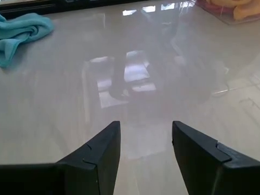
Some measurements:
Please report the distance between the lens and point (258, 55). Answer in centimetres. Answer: Depth: 30.4 centimetres.
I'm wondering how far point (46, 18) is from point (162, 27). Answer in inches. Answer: Somewhere around 10.3 inches.
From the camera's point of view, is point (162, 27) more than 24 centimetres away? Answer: yes
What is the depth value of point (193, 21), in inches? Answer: About 16.0 inches.
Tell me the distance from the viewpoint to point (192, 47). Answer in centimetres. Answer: I'd estimate 32.8 centimetres.
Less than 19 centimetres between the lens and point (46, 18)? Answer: no
